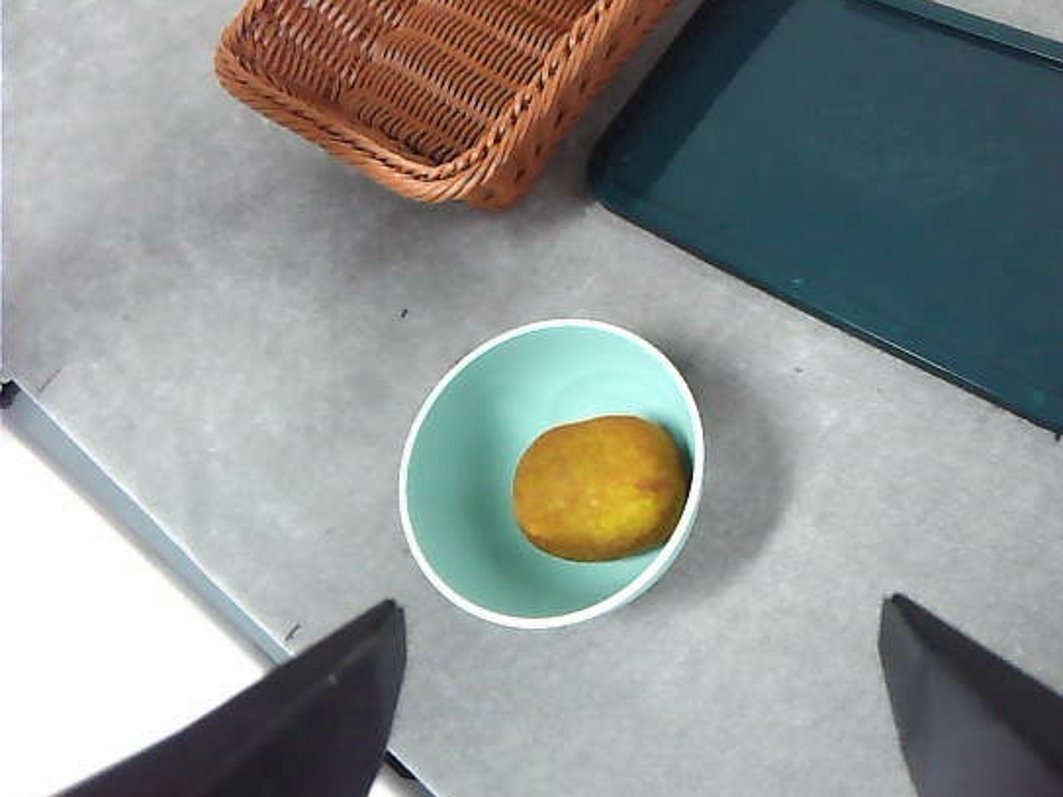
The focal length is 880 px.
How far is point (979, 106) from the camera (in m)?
0.396
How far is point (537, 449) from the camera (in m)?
0.352
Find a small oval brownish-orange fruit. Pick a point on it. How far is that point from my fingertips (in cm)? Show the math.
Where the fingertips would meet: at (649, 626), depth: about 12.3 cm
Small oval brownish-orange fruit: at (600, 488), depth: about 33.0 cm
Ahead = object depth - fingertip depth = 33.0 - 12.3 = 20.7 cm
Right of the fingertips: about -1.7 cm
Down from the fingertips: about -0.2 cm
Straight-line distance = sqrt(ahead^2 + right^2 + down^2) = sqrt(20.7^2 + (-1.7)^2 + (-0.2)^2) = 20.8 cm
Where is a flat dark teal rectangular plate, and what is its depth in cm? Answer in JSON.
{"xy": [942, 204], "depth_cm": 38.3}
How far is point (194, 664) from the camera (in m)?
0.399
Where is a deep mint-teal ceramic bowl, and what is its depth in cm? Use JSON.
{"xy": [461, 467], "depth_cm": 35.3}
